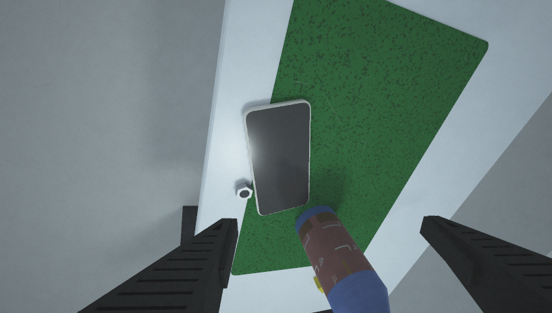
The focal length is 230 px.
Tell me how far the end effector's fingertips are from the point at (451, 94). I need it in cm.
Approximately 32.7 centimetres.
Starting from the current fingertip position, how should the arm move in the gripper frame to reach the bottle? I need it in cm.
Move the gripper 5.5 centimetres right, 15.3 centimetres down and 12.8 centimetres forward.
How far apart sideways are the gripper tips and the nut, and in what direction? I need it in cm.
6.1 centimetres left, roughly.
